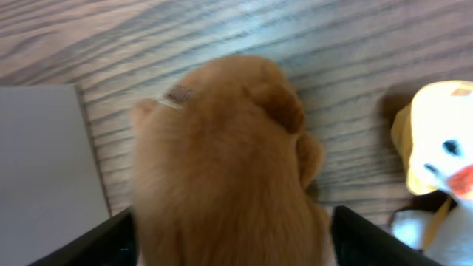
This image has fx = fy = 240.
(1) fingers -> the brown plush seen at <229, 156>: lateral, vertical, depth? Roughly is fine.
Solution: 0cm left, 3cm up and 0cm forward, relative to the hand.
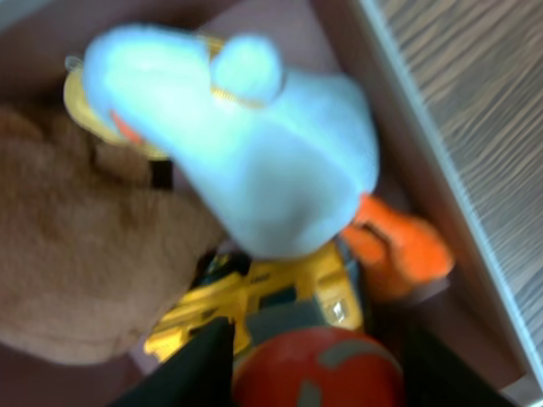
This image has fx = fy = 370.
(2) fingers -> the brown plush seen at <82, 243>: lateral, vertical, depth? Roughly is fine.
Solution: 8cm left, 0cm up and 4cm forward, relative to the hand.
